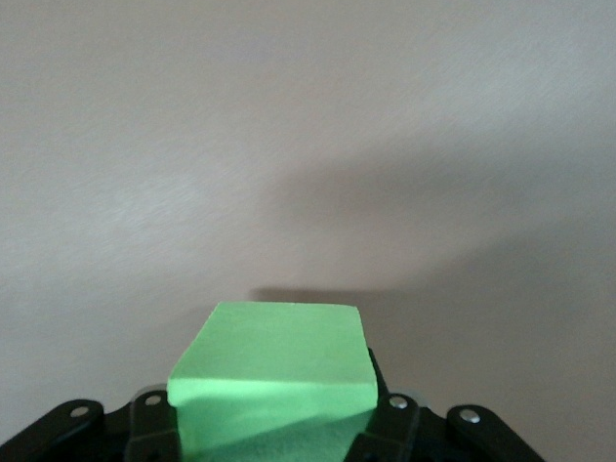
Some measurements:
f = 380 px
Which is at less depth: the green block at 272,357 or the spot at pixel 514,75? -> The green block at 272,357.
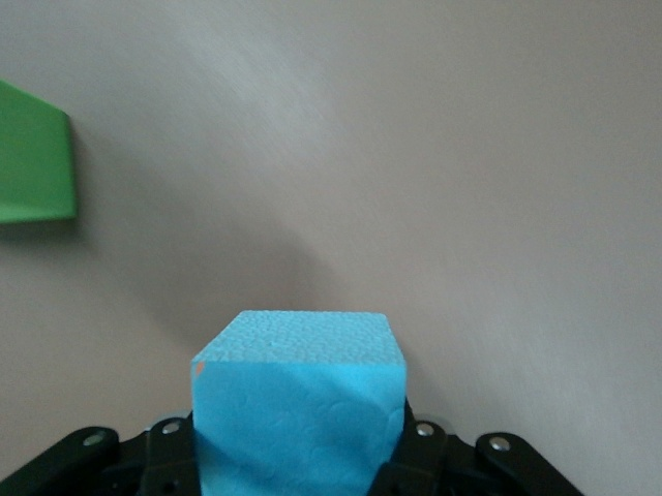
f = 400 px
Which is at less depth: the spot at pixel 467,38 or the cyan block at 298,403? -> The cyan block at 298,403.
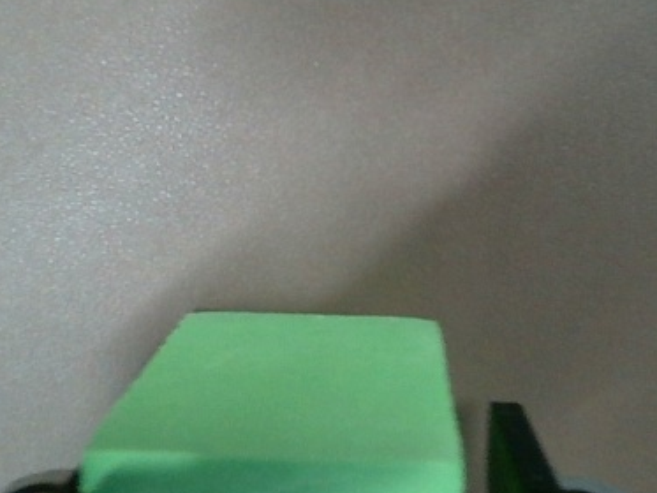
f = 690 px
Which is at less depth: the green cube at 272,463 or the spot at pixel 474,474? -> The green cube at 272,463.
